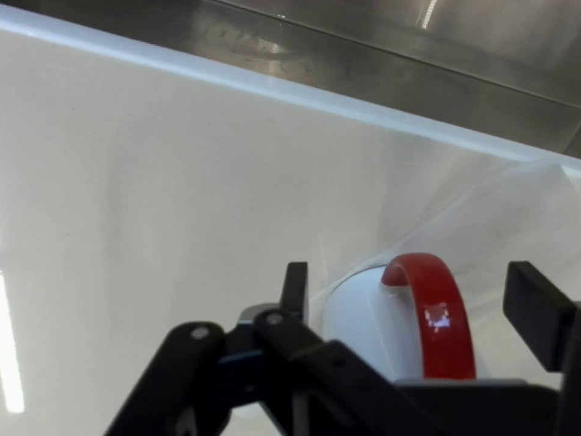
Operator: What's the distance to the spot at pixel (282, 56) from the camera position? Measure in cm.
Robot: It's roughly 33 centimeters from the lens.
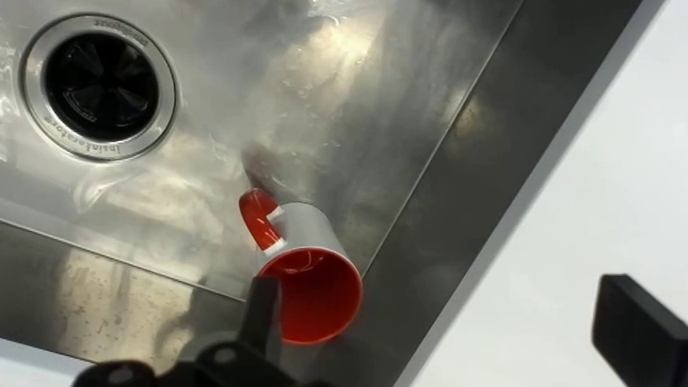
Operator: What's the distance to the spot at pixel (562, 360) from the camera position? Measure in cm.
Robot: It's roughly 46 centimeters from the lens.
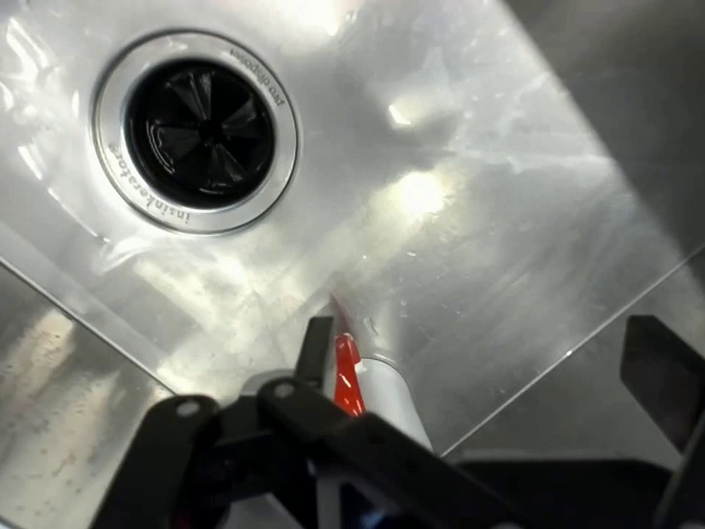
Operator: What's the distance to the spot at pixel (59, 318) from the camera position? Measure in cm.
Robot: It's roughly 34 centimeters from the lens.
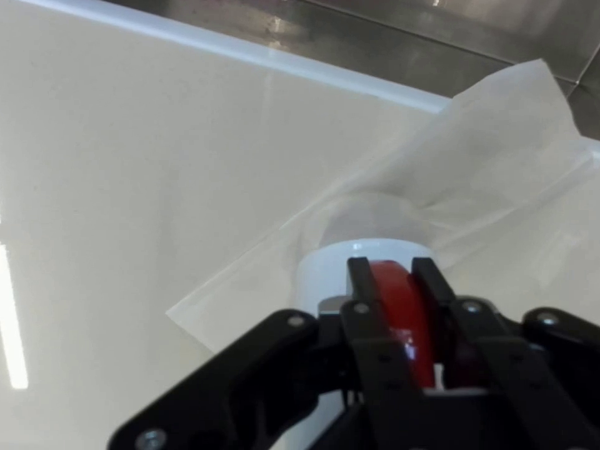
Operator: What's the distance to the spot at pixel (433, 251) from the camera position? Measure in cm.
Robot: It's roughly 22 centimeters from the lens.
